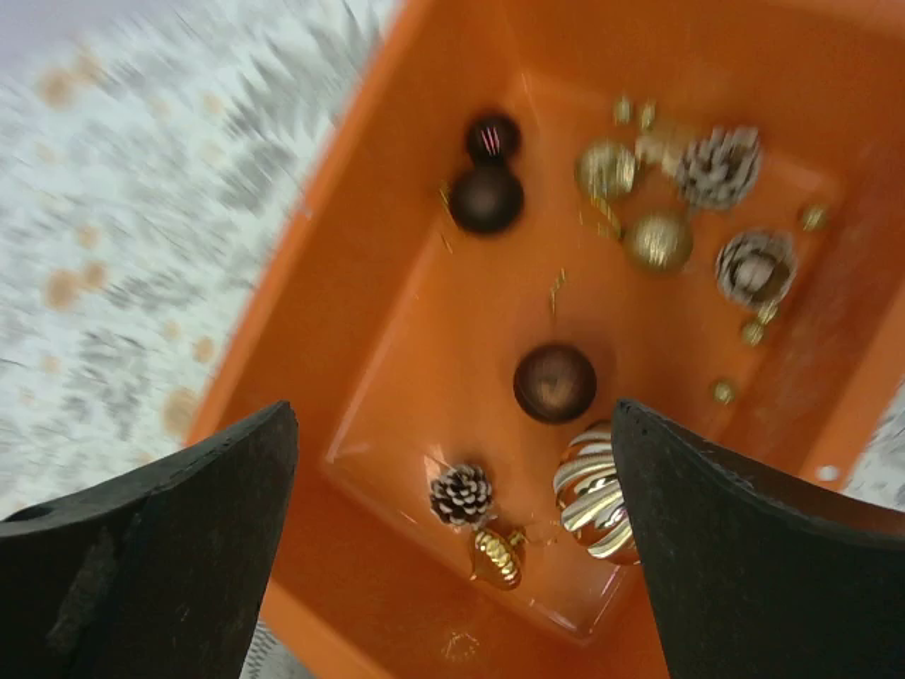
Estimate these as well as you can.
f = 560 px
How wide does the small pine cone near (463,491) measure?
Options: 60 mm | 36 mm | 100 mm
36 mm

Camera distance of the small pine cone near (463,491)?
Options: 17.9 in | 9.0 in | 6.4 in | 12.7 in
12.7 in

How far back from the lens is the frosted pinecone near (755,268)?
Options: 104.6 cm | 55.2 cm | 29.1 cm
29.1 cm

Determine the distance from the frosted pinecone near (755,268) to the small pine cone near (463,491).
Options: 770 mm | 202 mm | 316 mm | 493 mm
202 mm

